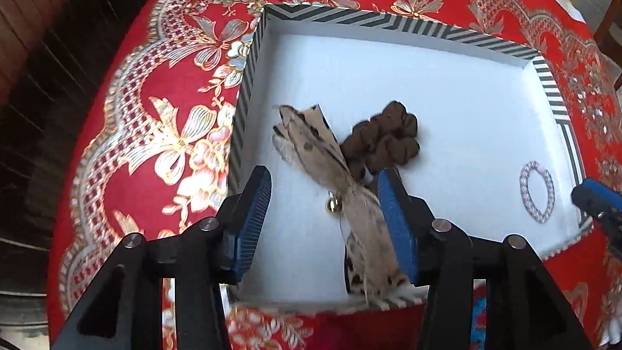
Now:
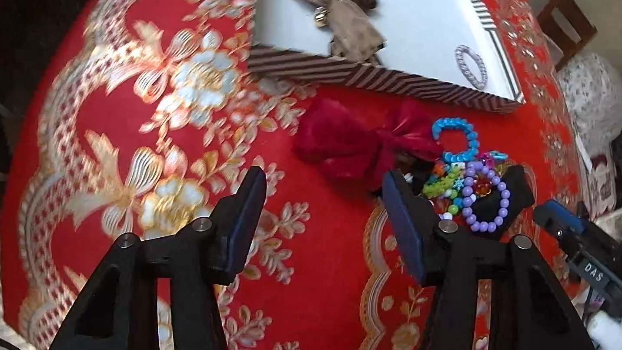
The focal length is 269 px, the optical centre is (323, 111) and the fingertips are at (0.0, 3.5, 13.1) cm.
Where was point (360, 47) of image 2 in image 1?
[384, 266]
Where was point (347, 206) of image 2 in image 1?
out of view
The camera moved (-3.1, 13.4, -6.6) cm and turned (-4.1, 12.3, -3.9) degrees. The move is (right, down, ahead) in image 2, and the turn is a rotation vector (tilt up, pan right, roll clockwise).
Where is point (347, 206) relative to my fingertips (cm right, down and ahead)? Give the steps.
Match in image 1: out of view, so can't triangulate
Depth by eye ≈ 18.7 cm
Right of the camera ≈ 1.8 cm
Down from the camera ≈ 6.9 cm
From the fingertips = (right, down, depth) - fingertips = (1.8, 6.9, 18.7) - (0.0, 3.5, 13.1) = (1.8, 3.4, 5.6) cm
Between the fingers? no
